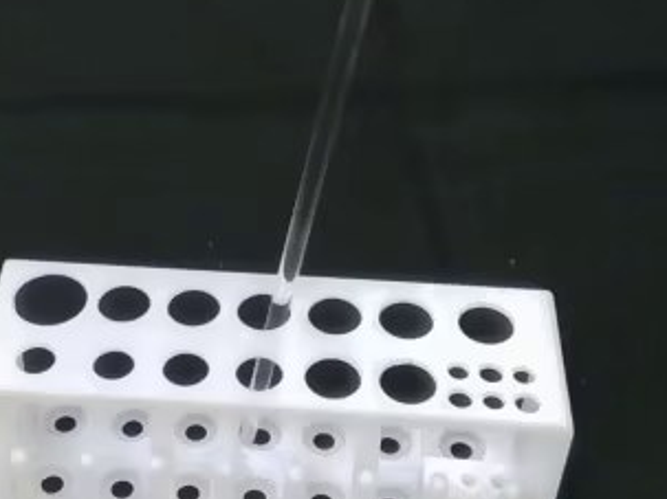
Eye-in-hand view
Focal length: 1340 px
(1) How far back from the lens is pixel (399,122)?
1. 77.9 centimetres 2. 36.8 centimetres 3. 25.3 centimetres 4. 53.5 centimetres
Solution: 1
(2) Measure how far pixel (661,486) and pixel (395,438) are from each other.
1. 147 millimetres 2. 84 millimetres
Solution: 1
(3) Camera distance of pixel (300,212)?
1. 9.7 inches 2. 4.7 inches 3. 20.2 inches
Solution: 3
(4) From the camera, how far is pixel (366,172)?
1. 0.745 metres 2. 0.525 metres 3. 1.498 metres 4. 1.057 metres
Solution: 1
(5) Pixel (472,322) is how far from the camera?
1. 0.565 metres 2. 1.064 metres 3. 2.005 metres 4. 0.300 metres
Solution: 1
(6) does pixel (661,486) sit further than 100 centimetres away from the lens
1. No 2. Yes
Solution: 1
